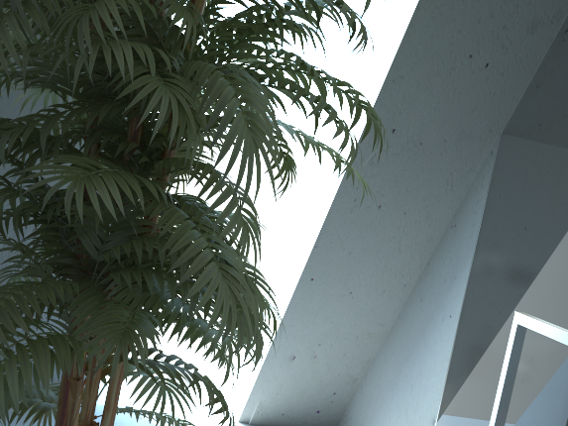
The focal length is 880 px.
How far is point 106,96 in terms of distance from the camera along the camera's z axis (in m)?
1.70

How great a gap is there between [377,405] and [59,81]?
85.6 inches

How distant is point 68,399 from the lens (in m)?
1.79

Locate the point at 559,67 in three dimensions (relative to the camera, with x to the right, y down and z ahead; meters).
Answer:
(0.80, -0.42, 2.57)

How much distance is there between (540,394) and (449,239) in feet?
2.86

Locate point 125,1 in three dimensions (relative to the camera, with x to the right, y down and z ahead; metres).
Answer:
(-0.26, -0.35, 1.51)

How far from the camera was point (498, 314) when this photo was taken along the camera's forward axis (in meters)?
2.63

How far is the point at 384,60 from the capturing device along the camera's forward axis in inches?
108

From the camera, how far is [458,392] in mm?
2784

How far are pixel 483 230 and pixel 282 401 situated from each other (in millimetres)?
1335

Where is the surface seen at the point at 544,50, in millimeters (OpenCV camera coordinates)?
(787, -490, 2672)

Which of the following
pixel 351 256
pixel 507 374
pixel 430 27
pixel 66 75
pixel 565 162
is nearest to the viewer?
pixel 66 75

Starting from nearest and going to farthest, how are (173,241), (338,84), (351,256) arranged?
1. (173,241)
2. (338,84)
3. (351,256)

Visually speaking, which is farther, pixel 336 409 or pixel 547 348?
pixel 336 409

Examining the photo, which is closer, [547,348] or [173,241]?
[173,241]

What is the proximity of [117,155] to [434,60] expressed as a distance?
48.7 inches

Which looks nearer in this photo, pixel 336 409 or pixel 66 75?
pixel 66 75

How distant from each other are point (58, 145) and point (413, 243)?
1.79 m

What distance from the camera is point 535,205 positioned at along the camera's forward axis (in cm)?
255

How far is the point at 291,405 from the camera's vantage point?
3751 millimetres

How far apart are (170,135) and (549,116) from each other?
4.68ft

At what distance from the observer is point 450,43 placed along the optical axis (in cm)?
264

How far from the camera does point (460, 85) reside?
274 cm
